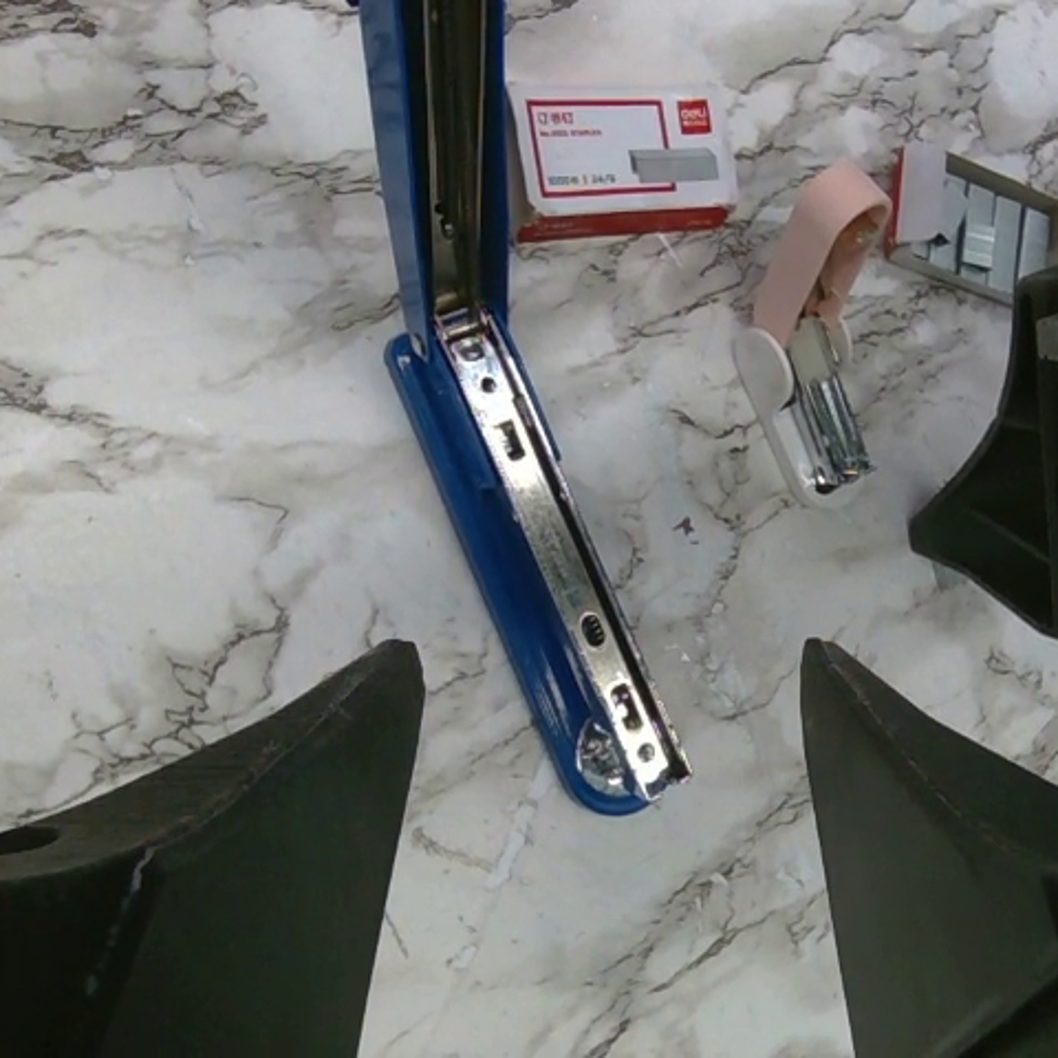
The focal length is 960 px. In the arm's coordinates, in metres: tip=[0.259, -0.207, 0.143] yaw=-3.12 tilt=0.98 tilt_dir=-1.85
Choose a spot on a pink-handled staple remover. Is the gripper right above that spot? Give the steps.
Pink-handled staple remover: pixel (792, 351)
Spot straight below the gripper: (438, 628)
Gap right in the picture ~ 0.102 m
Gap up in the picture ~ 0.083 m
Picture right, in the arm's axes = (cos(yaw), sin(yaw)) = (cos(-3.12), sin(-3.12)) = (-1.000, -0.022)
Picture up, in the arm's axes = (-sin(yaw), cos(yaw)) = (0.022, -1.000)
Move = gap right * picture right + gap up * picture up = 0.102 * (-1.000, -0.022) + 0.083 * (0.022, -1.000) = (-0.100, -0.085) m
New position = tip + move = (0.259, -0.207) + (-0.100, -0.085) = (0.159, -0.292) m
Length of the move = sqrt((-0.100)**2 + (-0.085)**2) = 0.131 m
Lined up (within 0.02 m)? 0.131 >= 0.02, so no
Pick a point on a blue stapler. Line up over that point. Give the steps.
Blue stapler: pixel (505, 497)
Spot straight below the gripper: (438, 628)
Gap right in the picture ~ 0.013 m
Gap up in the picture ~ 0.036 m
Picture right, in the arm's axes = (cos(yaw), sin(yaw)) = (cos(-3.12), sin(-3.12)) = (-1.000, -0.022)
Picture up, in the arm's axes = (-sin(yaw), cos(yaw)) = (0.022, -1.000)
Move = gap right * picture right + gap up * picture up = 0.013 * (-1.000, -0.022) + 0.036 * (0.022, -1.000) = (-0.012, -0.036) m
New position = tip + move = (0.259, -0.207) + (-0.012, -0.036) = (0.247, -0.243) m
Length of the move = sqrt((-0.012)**2 + (-0.036)**2) = 0.038 m
Lined up before the move (within 0.02 m)? 0.038 >= 0.02, so no
